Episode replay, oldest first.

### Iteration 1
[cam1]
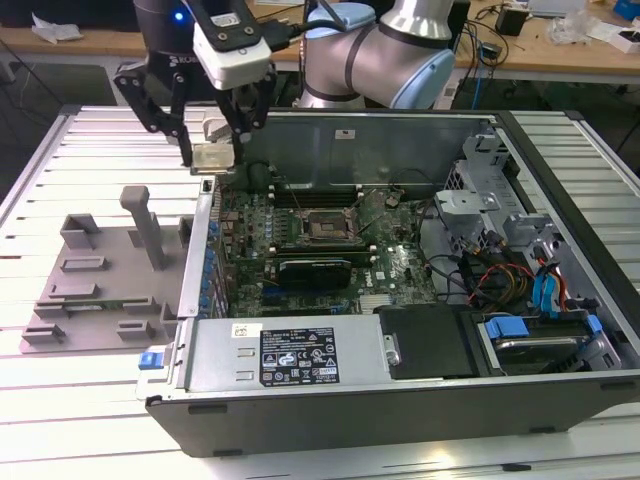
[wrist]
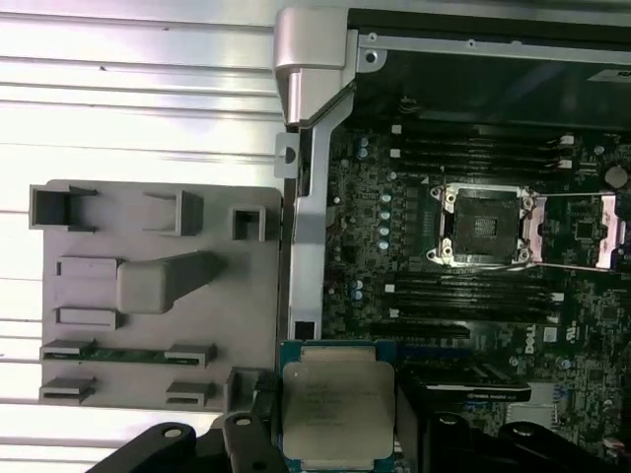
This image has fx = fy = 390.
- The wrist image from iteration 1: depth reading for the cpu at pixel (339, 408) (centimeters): 14.4
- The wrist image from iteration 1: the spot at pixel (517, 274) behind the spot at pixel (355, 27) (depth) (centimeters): 15.7

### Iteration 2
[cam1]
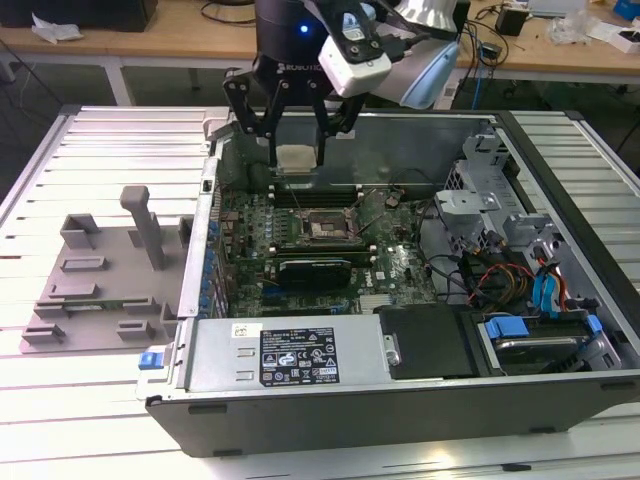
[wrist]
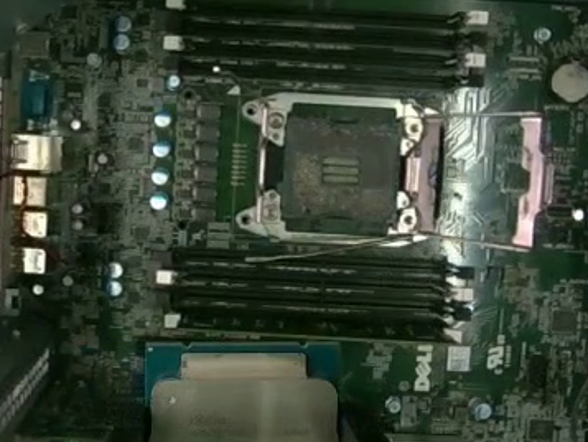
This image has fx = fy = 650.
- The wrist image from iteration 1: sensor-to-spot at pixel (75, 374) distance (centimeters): 35.8
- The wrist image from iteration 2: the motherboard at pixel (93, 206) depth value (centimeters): 32.9
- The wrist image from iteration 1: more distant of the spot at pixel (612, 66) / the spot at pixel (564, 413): spot at pixel (564, 413)
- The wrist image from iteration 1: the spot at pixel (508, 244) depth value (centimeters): 35.0
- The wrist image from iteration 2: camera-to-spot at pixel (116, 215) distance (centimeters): 33.2
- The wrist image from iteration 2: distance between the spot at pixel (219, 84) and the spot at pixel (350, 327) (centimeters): 14.3
